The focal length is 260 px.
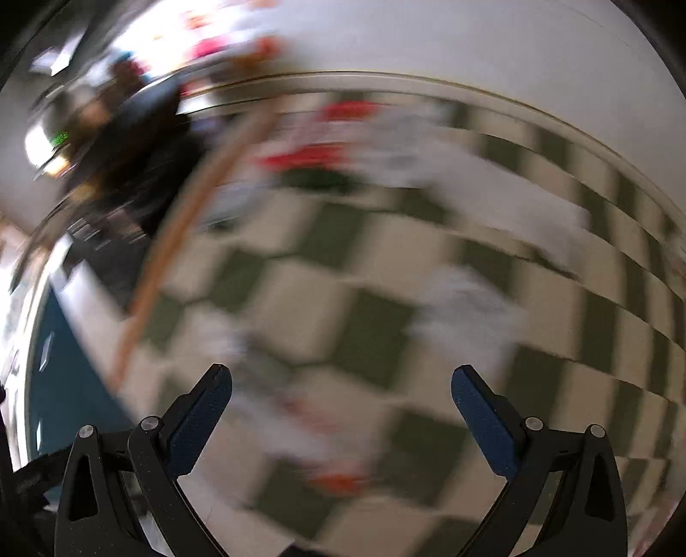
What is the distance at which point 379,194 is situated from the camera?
0.833 feet

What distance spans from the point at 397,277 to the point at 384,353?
0.211 ft

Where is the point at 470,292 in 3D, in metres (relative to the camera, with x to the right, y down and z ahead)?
(0.106, 0.001, 0.205)

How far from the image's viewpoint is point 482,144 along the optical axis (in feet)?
0.814

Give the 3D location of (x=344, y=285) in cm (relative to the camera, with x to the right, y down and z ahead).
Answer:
(0.1, -0.6, 23.0)

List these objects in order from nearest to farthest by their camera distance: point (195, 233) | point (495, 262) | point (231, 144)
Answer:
point (495, 262), point (195, 233), point (231, 144)

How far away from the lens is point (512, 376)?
0.573 feet

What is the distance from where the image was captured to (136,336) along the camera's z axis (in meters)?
0.256

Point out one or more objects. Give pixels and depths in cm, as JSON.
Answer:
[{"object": "red-marked scrap", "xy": [339, 480], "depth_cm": 17.0}]

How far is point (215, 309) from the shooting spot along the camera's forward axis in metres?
0.246

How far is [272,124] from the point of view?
0.334 meters

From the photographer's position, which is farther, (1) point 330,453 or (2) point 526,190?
(2) point 526,190

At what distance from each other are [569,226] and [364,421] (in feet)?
0.913

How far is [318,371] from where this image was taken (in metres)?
0.207

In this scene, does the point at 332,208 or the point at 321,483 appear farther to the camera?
the point at 332,208

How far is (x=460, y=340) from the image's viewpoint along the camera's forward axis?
193 millimetres

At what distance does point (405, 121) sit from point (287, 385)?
0.318 meters

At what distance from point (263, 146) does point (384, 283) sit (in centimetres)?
26.1
